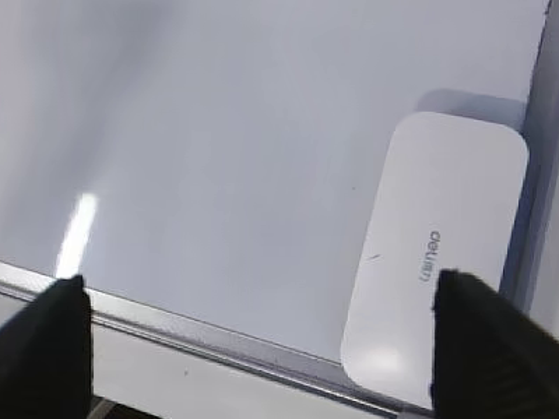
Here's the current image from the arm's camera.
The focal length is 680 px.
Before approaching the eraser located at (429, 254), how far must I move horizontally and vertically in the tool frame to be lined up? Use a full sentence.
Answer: Aligning the claw with the eraser located at (429, 254) in the tool frame takes 8.1 centimetres to the right and 9.0 centimetres down.
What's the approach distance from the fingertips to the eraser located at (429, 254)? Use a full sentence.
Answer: Along where the gripper points, the separation between its tips and the eraser located at (429, 254) is 16.7 centimetres.
